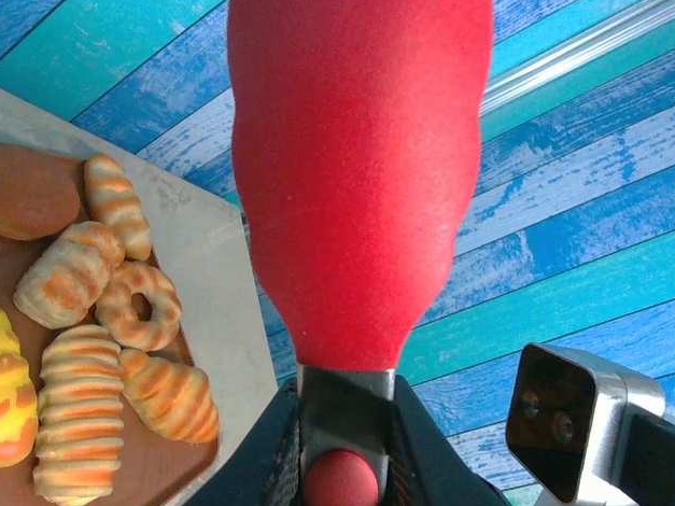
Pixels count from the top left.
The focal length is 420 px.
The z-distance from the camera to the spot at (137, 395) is 415 mm.
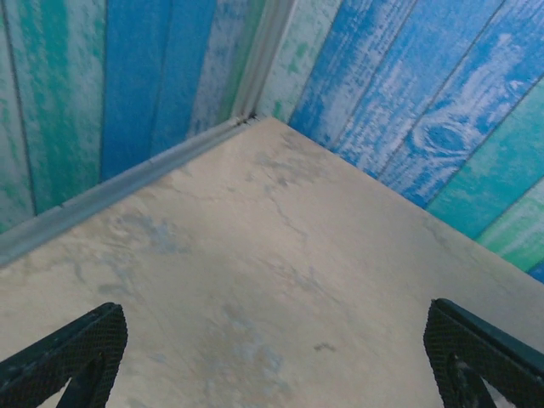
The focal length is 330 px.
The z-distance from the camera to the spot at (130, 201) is 356 mm.
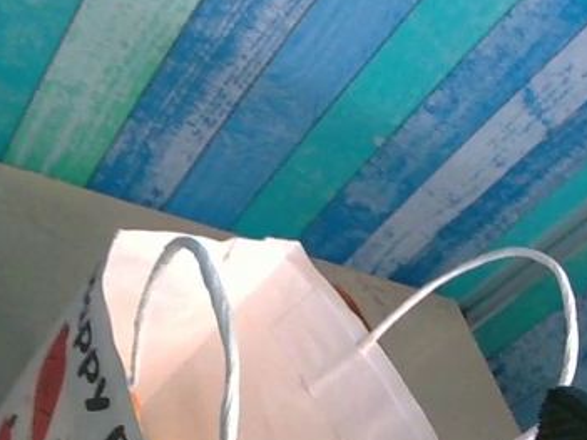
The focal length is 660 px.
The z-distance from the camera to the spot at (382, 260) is 935 mm.
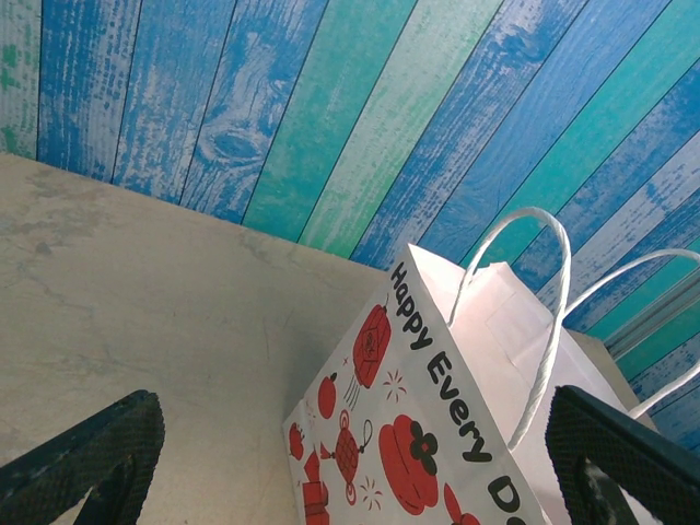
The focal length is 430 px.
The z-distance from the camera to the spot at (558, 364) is 306 mm.
